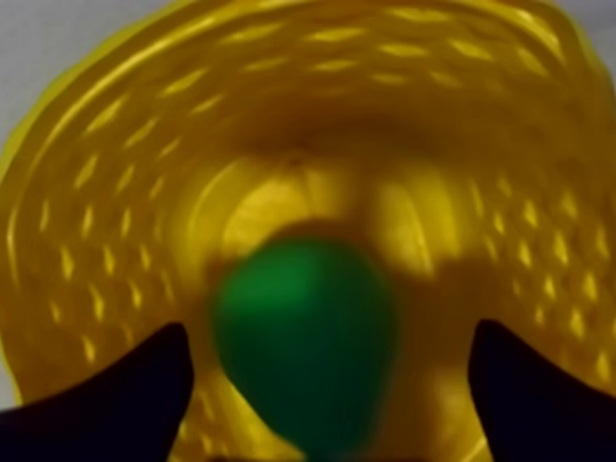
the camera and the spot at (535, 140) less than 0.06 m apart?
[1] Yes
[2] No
[2]

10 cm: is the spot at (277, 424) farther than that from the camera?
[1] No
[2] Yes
[2]

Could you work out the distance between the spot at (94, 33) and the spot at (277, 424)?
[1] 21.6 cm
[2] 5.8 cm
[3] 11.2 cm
[1]

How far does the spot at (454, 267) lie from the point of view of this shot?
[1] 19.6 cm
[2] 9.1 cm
[1]

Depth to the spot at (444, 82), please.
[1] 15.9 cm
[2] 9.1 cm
[1]

